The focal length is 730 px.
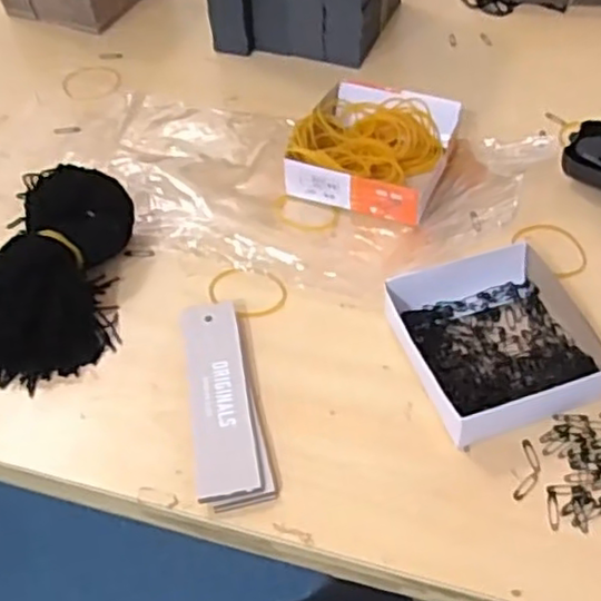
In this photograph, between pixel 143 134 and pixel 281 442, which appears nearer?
pixel 281 442

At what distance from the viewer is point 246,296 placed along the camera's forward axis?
45.9 cm

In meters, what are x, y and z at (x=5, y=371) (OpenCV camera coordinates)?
(-0.166, 0.041, 0.429)

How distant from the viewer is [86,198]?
46.8 cm

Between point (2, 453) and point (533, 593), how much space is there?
0.278 meters

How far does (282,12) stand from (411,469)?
1.335 feet

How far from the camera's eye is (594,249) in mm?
470

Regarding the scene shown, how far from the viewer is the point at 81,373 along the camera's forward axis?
0.428m

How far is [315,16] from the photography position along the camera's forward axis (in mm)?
604

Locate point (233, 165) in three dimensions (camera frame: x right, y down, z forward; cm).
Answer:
(-4.8, -9.8, 54.5)

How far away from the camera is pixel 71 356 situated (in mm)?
423

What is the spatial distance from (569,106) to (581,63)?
0.236ft

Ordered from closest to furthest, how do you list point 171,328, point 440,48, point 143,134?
point 171,328 < point 143,134 < point 440,48

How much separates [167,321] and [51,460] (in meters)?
0.103

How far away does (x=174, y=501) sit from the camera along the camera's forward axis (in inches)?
14.59

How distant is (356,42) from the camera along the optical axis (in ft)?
1.993

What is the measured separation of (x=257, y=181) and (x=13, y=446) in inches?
9.23

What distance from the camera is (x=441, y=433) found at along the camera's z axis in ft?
1.260

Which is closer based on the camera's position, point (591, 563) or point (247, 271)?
point (591, 563)

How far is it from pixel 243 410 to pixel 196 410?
25 mm

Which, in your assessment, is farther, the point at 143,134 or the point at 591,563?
the point at 143,134

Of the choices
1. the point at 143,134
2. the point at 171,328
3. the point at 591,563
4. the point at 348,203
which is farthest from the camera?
the point at 143,134

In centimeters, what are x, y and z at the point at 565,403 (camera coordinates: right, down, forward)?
(14.6, 5.7, 38.9)
